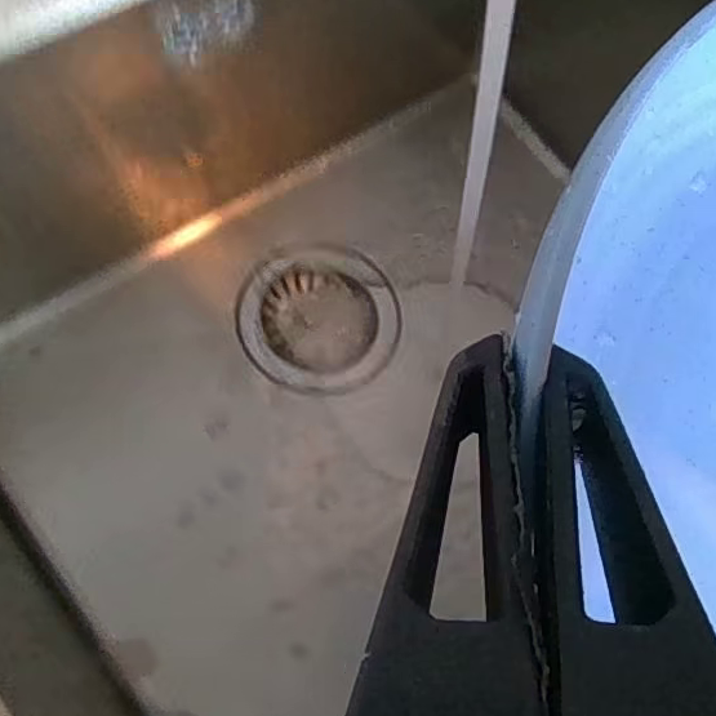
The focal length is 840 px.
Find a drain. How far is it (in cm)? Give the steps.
Location: (316, 315)
Endpoints: (236, 319), (399, 319)
Span in pixels = 399 - 236 = 163 px
True span ≈ 11.6 cm
Depth = focal length × true span / span in pixels = 840 × 11.6 / 163 = 59.8 cm
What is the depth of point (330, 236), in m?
0.632
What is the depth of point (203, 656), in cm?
51.3
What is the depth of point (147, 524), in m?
0.537
